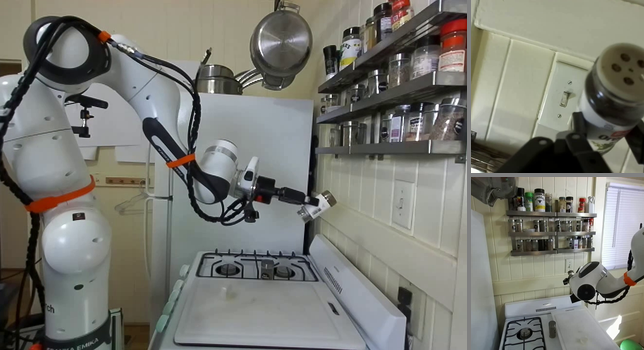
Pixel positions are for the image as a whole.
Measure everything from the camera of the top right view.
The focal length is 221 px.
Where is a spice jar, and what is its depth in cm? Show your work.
Location: (618, 105)
Edges: (587, 75), (643, 116)
Size in the image = sqrt((643 - 587)^2 + (116 - 75)^2) = 69 px
Real size: about 4.1 cm
Distance from the camera = focal length * real size / size in the image = 221 * 4.1 / 69 = 13.1 cm
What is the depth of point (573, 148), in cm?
11.4
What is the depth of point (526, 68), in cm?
36.1
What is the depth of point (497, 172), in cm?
9.5
